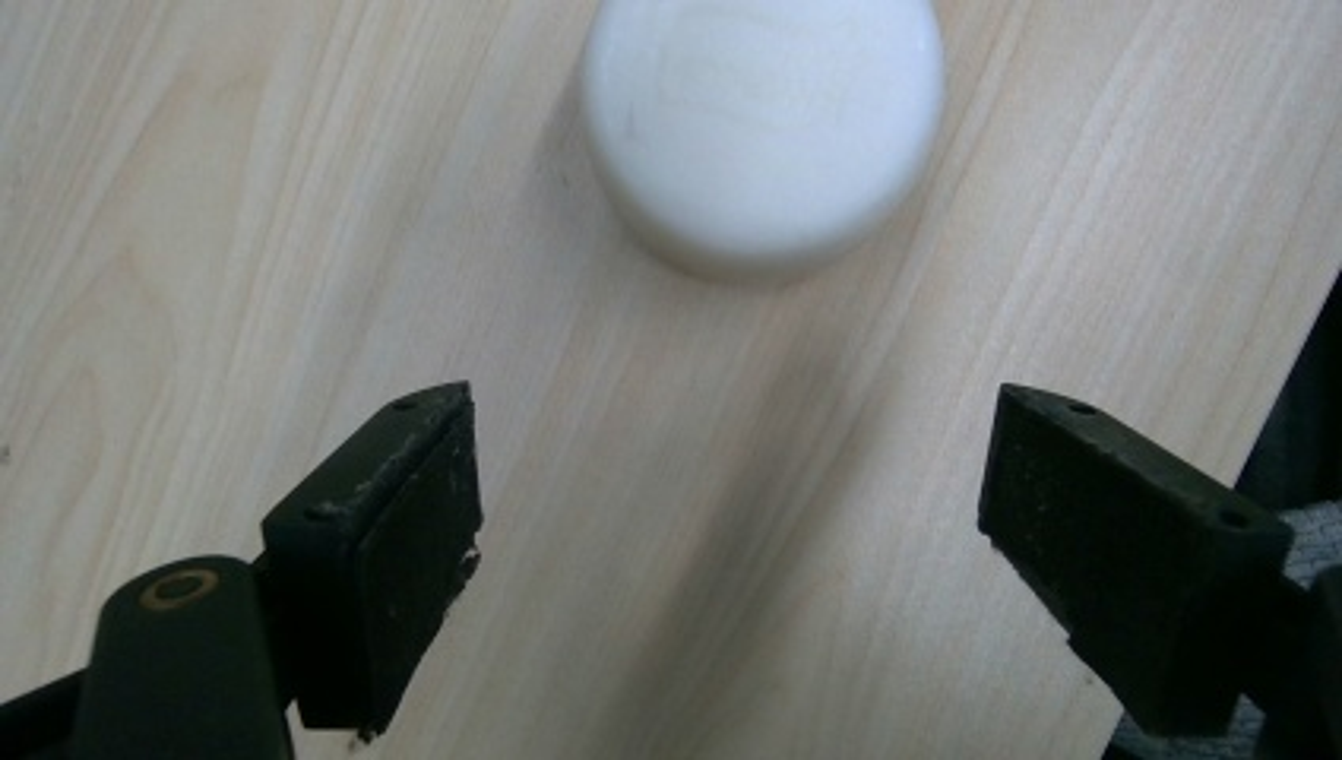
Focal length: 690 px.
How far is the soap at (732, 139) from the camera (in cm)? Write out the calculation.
True span ≈ 5.8 cm
Endpoints: (590, 139), (932, 139)
Span in pixels = 932 - 590 = 342 px
Distance from the camera = focal length × true span / span in pixels = 690 × 5.8 / 342 = 11.7 cm
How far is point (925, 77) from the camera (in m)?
0.114
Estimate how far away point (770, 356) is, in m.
0.150
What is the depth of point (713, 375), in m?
0.152
